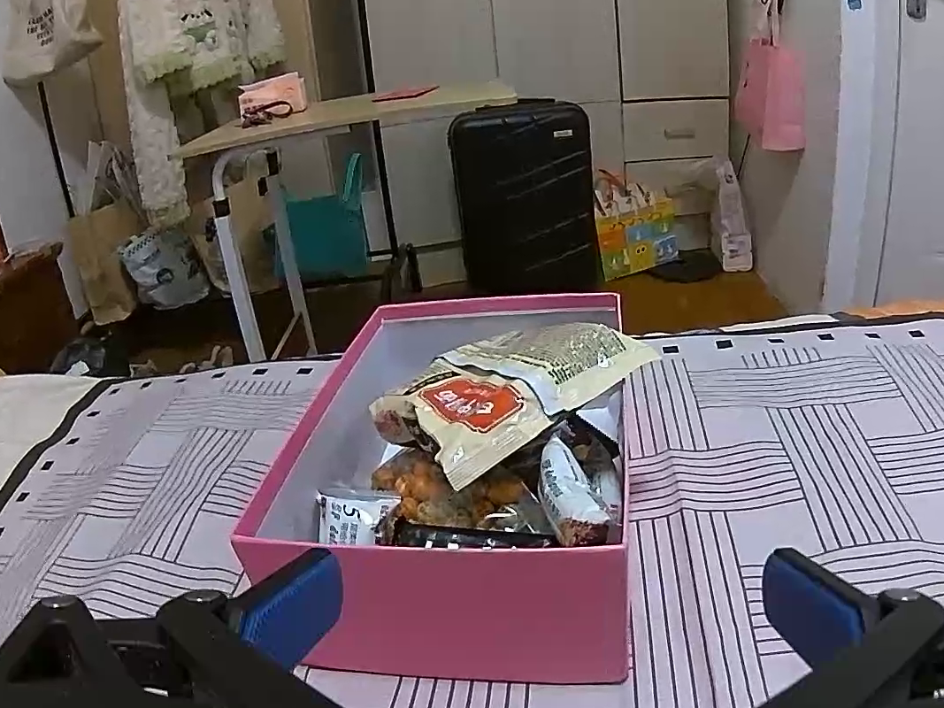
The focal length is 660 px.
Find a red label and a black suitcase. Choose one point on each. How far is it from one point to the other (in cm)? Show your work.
Red label: pixel (480, 407), depth ≈ 37.6 cm
Black suitcase: pixel (519, 159), depth ≈ 160.8 cm
Difference across the image ≈ 62.1 cm
Depth difference = 160.8 - 37.6 = 123.2 cm
Distance = sqrt(difference across the image^2 + depth difference^2) = sqrt(62.1^2 + 123.2^2) = 138.0 cm
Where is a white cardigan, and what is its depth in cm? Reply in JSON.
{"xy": [200, 23], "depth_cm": 120.4}
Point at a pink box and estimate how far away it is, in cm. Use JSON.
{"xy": [485, 614], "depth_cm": 31.8}
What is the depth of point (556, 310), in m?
0.536
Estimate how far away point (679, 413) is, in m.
0.562
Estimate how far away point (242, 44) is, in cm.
140.1
